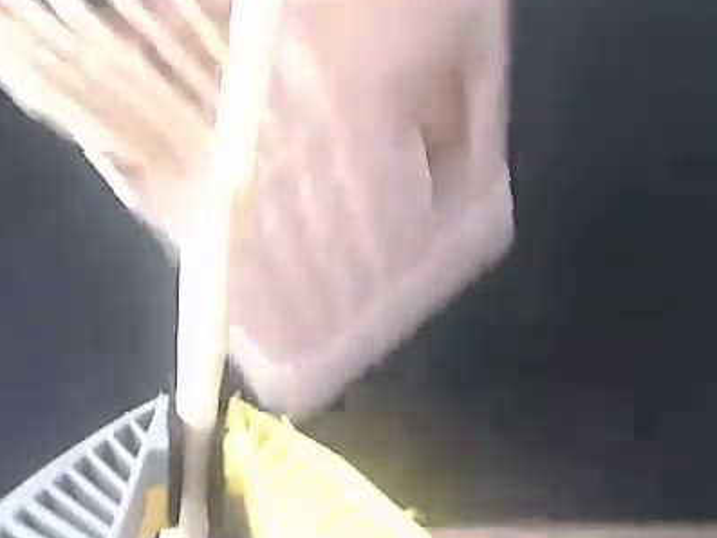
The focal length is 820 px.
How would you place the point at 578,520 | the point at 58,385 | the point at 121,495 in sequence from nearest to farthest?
the point at 121,495 → the point at 578,520 → the point at 58,385

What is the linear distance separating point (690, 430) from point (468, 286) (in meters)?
0.113

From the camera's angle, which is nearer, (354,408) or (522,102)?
(354,408)

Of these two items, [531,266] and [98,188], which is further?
[98,188]

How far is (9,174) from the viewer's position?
50.2cm

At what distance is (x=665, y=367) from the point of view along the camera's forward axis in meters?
0.371

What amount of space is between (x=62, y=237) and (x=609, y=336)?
0.300 metres

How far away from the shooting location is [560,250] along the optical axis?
40.7cm

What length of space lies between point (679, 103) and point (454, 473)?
0.222m

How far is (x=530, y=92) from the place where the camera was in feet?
1.499

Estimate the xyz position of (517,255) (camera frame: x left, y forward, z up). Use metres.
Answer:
(-0.076, 0.409, 0.006)

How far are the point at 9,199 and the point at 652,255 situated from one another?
0.363m

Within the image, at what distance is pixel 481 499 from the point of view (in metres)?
0.352

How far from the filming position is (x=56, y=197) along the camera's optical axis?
0.483 meters

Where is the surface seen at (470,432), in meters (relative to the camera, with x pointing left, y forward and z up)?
(-0.049, 0.367, -0.072)

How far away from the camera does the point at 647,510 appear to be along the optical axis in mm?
341

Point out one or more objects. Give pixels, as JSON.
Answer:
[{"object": "chopstick", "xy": [237, 170]}]

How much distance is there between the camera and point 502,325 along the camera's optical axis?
391mm
